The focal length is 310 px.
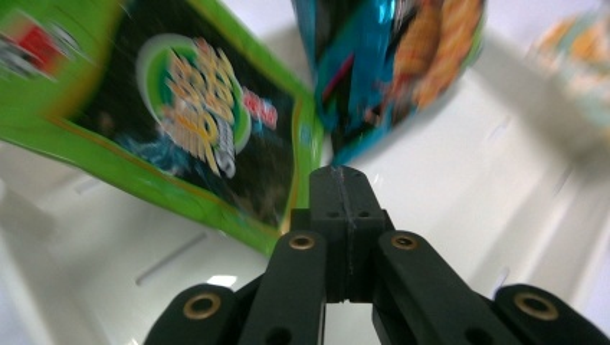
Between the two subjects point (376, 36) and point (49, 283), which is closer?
point (49, 283)

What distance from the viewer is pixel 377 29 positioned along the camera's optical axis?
148mm

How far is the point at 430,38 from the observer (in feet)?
0.528

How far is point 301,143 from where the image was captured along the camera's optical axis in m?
0.170

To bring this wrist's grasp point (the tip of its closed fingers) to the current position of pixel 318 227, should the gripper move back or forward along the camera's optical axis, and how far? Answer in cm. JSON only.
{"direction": "back", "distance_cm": 3.2}

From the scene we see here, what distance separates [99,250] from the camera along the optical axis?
0.139 meters

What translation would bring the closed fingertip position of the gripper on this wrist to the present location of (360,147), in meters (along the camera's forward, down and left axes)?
(0.066, -0.022, -0.022)

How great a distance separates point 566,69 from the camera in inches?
8.56

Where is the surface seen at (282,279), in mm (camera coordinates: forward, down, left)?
(61, 21, 4)

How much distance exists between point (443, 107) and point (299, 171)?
0.462 feet

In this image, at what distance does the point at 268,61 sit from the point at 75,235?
122mm

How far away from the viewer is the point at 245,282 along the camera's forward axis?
0.475 feet

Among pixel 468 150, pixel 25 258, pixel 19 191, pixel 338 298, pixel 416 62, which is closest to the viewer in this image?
pixel 338 298

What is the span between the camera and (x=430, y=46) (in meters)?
0.164

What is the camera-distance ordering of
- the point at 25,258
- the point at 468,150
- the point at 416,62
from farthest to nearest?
the point at 468,150 > the point at 416,62 > the point at 25,258

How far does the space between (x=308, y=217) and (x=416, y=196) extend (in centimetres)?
12.2

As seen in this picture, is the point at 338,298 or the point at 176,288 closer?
the point at 338,298

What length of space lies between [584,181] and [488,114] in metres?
0.080

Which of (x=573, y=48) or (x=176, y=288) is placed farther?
(x=573, y=48)

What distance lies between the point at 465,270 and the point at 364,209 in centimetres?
12.1

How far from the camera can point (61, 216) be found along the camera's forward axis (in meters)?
0.142

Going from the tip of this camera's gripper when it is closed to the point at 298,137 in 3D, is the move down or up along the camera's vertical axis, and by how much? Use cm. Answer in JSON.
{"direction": "up", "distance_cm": 2.7}

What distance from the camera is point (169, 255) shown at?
5.69 inches

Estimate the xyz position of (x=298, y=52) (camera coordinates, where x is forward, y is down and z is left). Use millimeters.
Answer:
(205, -79, 5)

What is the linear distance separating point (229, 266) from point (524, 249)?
17.3cm

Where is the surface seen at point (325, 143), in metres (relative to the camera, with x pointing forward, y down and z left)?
(0.191, -0.018, -0.012)

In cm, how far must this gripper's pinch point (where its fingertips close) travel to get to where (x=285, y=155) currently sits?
5.2
